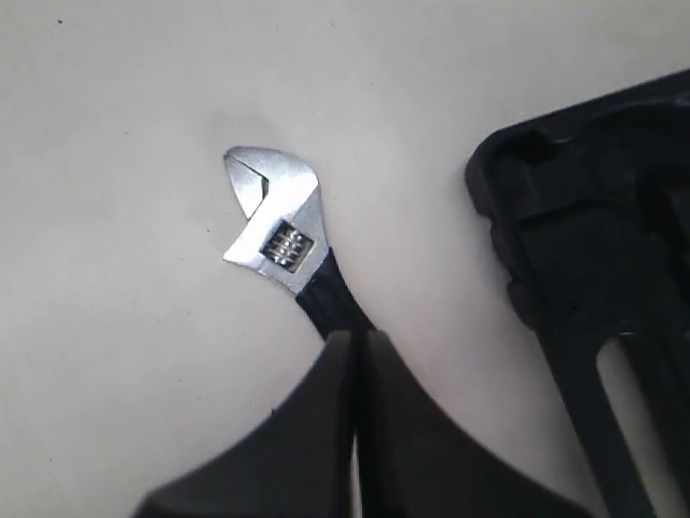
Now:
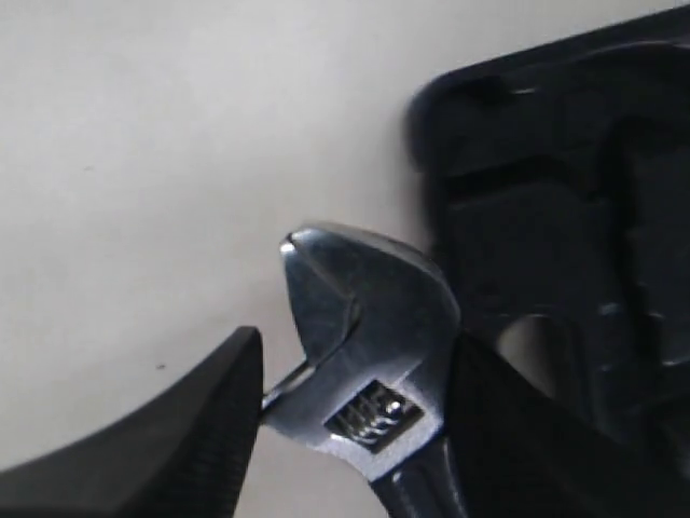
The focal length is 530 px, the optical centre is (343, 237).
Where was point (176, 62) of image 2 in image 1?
[276, 143]
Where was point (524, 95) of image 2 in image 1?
[563, 141]
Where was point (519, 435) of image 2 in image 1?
on the gripper
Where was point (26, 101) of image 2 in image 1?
[160, 181]
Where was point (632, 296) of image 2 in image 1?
out of view
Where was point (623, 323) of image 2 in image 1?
out of view
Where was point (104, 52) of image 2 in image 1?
[221, 140]
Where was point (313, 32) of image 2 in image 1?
[382, 114]
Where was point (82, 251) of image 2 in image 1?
[197, 303]
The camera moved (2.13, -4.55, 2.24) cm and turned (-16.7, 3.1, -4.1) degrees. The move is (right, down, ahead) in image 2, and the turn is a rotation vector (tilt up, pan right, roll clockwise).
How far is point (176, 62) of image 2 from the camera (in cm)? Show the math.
Match in image 1: (276, 143)
Lens distortion: small
Without the rotation = (276, 143) rotated by (16.7, -3.1, 4.1) degrees = (252, -38)
Parallax in y = -38 − 62 = -100 px
Pixels from centre = -38 − 237 = -275 px
Depth = (focal length × move down − pixels from centre × move ahead) / parallax = (530 × (-4.55) − (-275) × 2.24) / (-100) = (-2411.5 − (-616)) / (-100) = -1795.5 / (-100) = 18.0 cm
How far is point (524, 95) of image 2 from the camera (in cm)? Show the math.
Match in image 1: (563, 141)
Lens distortion: small
Without the rotation = (563, 141) rotated by (16.7, -3.1, 4.1) degrees = (562, -11)
Parallax in y = -11 − 95 = -106 px
Pixels from centre = -11 − 237 = -248 px
Depth = (focal length × move down − pixels from centre × move ahead) / parallax = (530 × (-4.55) − (-248) × 2.24) / (-106) = (-2411.5 − (-555.52)) / (-106) = -1855.98 / (-106) = 17.5 cm
